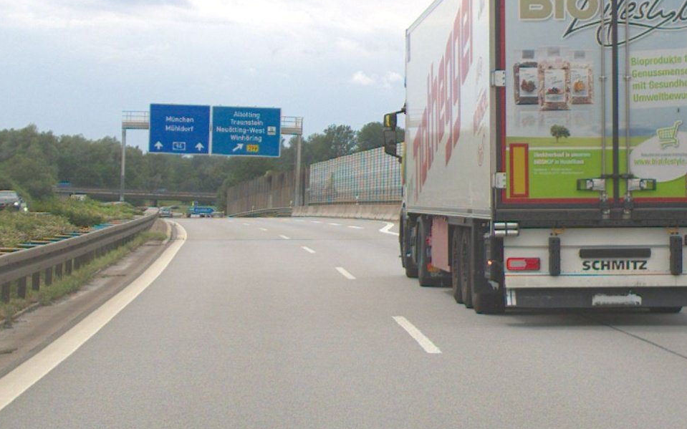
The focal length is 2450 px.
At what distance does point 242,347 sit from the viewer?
2249 cm

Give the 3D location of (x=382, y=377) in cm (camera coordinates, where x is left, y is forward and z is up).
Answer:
(-30, 1908, -126)

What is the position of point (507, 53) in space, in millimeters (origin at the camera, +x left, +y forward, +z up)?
(-1739, 25974, 1691)

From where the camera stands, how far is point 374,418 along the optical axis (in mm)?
15648

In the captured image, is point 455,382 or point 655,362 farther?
point 655,362

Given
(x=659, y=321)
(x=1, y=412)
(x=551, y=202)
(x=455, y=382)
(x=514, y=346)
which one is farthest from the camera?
(x=659, y=321)

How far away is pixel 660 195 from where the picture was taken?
24.5 meters

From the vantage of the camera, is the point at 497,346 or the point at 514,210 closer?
the point at 497,346

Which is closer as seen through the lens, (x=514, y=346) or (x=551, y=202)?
(x=514, y=346)

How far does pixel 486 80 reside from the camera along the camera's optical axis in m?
28.6

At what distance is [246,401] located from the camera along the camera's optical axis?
16943 millimetres

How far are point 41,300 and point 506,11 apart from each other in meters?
7.13

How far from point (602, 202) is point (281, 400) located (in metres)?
8.18

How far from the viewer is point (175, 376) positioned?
62.8ft

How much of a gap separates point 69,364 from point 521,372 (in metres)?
3.76

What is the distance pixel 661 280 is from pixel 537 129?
314cm

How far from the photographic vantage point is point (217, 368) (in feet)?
66.0

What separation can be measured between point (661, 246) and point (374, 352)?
3.93 meters

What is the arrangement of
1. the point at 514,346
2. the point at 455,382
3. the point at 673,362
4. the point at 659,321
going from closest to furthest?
the point at 455,382
the point at 673,362
the point at 514,346
the point at 659,321

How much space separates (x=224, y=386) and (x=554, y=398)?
102 inches

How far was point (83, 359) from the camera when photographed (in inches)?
838

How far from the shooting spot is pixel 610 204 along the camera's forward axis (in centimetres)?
2455

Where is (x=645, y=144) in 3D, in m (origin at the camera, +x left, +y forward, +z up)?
(-3.00, 24.42, 0.69)
